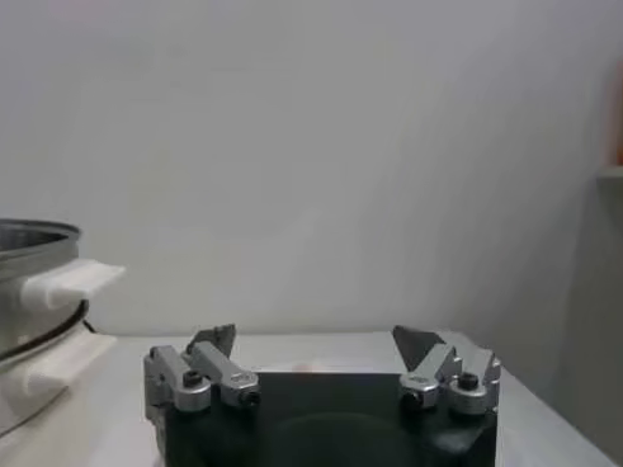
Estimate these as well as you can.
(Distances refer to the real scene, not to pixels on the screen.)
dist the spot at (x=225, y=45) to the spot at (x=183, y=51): 65 millimetres
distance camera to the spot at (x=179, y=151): 653 millimetres
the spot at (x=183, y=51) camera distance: 635 millimetres
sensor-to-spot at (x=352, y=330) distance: 718 millimetres
